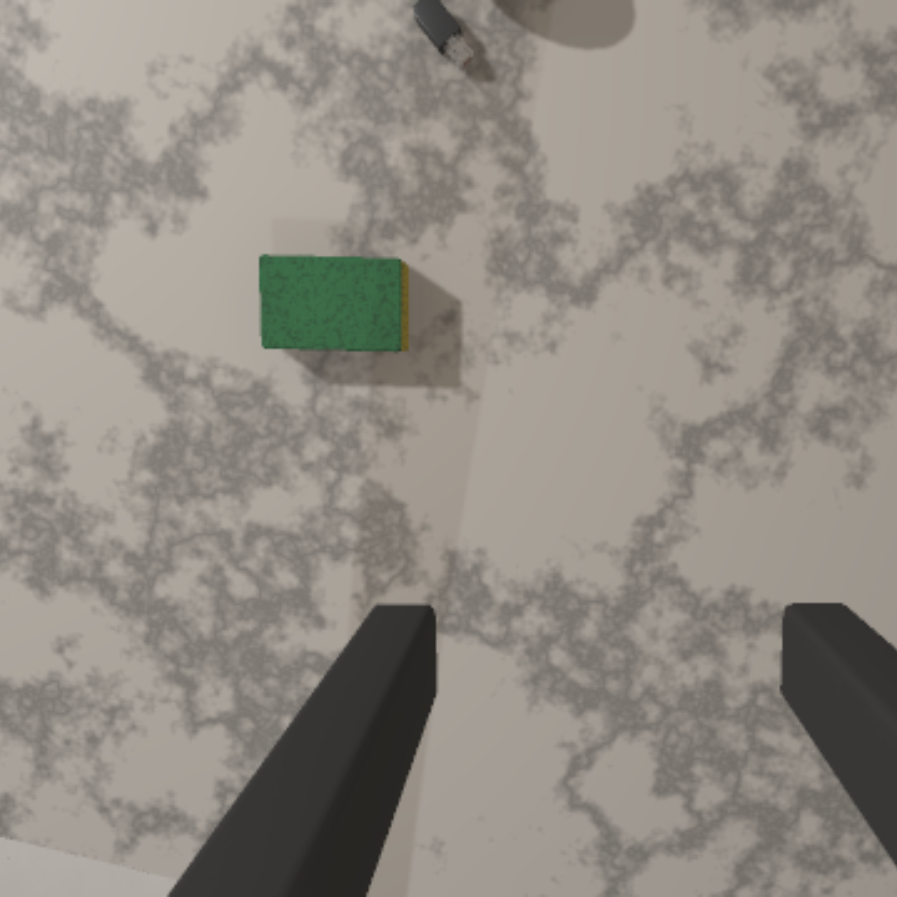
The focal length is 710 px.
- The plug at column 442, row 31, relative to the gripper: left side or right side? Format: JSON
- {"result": "left"}
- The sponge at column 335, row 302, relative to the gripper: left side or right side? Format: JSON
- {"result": "left"}
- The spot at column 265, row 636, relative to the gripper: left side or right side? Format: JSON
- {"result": "left"}
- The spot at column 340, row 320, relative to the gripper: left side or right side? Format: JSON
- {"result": "left"}
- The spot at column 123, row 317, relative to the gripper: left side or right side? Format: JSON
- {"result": "left"}
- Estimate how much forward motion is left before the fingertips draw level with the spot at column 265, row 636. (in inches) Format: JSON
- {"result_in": 12.6}
